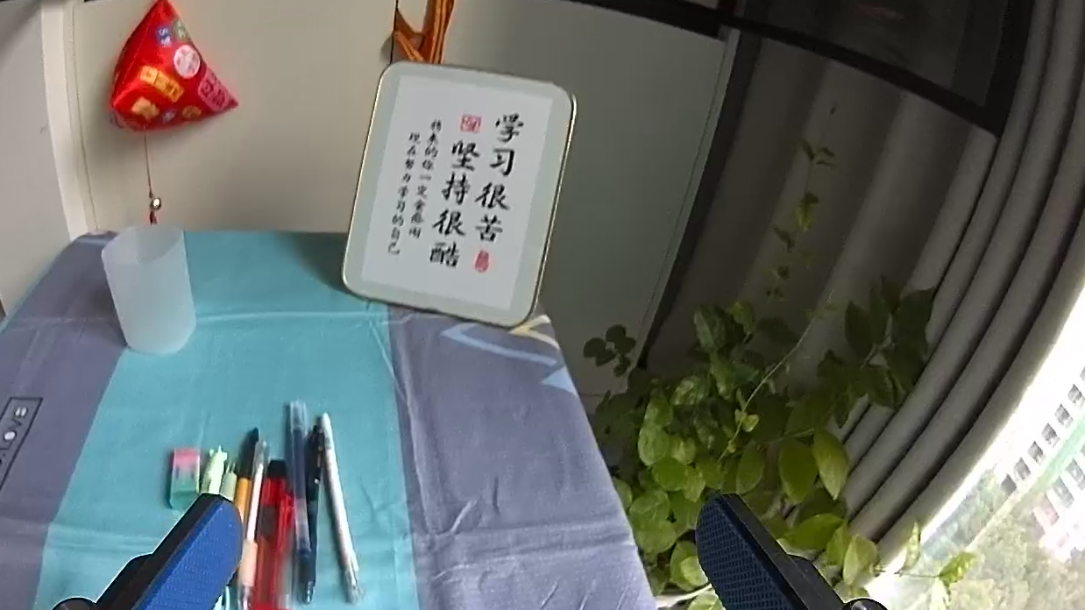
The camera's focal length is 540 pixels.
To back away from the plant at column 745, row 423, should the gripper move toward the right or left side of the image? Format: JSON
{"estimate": "left"}
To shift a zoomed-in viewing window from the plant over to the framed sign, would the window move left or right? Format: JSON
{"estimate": "left"}
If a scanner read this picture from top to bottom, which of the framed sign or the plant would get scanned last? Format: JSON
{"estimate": "the plant"}
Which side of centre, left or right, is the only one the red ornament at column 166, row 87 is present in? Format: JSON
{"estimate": "left"}
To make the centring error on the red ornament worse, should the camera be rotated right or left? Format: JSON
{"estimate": "right"}
